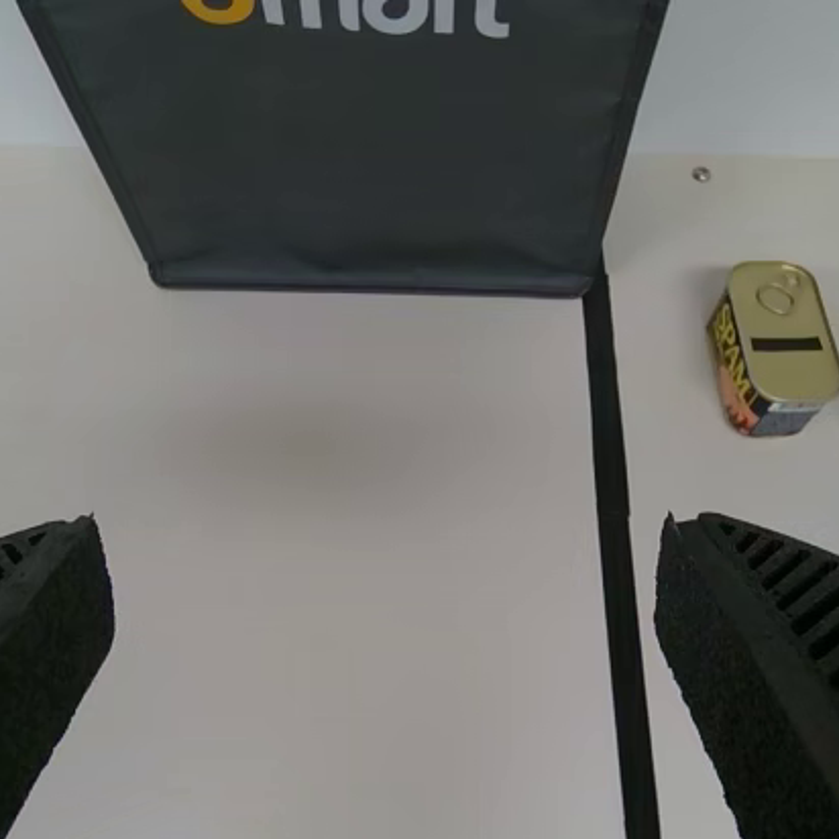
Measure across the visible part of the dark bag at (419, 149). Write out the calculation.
True size ~ 29.7 cm
Edges: (90, 149), (626, 149)
Apparent size = 626 - 90 = 536 px
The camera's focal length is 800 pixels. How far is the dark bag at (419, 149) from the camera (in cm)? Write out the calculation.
Depth = focal length * true size / apparent size = 800 * 29.7 / 536 = 44.3 cm
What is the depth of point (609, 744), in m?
0.418
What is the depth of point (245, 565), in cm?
45.8
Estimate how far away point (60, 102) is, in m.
0.567
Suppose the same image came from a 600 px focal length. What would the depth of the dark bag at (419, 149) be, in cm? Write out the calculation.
Depth = focal length * true size / apparent size = 600 * 29.7 / 536 = 33.2 cm
